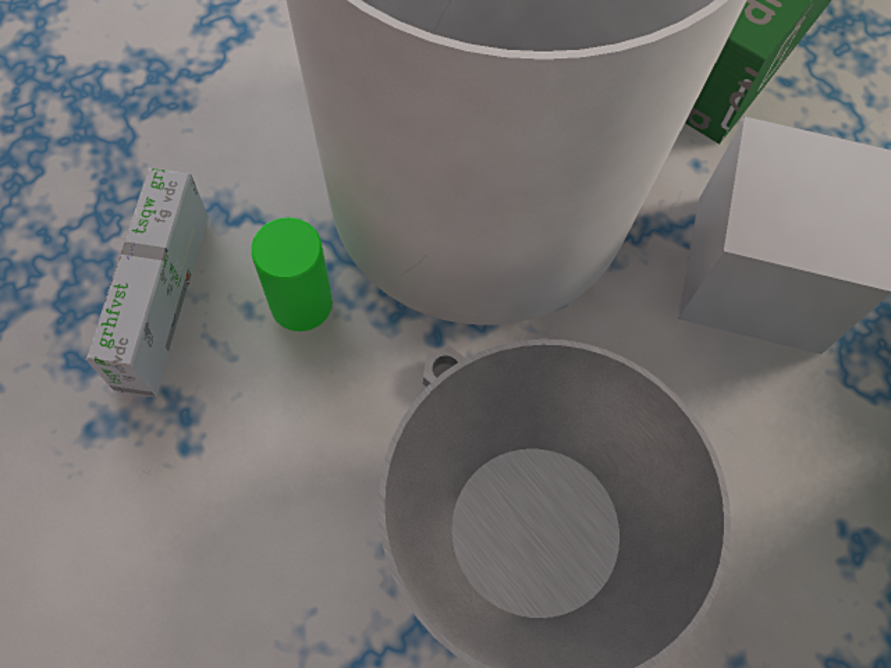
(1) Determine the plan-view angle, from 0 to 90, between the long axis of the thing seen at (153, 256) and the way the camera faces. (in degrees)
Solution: 4
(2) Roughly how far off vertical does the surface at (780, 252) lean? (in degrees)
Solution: 90
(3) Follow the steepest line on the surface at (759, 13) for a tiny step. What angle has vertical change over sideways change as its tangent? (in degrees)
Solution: 0
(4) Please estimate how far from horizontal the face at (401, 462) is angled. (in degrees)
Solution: 71
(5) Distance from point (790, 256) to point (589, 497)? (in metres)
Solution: 0.108
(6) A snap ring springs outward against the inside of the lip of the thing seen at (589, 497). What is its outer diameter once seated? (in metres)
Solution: 0.103
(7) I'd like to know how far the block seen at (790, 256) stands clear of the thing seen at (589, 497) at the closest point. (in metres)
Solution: 0.052
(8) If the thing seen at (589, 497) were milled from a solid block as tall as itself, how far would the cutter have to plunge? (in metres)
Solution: 0.046
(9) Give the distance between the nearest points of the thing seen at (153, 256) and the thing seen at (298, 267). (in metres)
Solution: 0.033
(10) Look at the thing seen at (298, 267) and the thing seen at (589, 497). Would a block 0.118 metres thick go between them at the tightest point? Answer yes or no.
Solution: no
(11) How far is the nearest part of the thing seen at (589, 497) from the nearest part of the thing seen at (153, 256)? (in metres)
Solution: 0.098
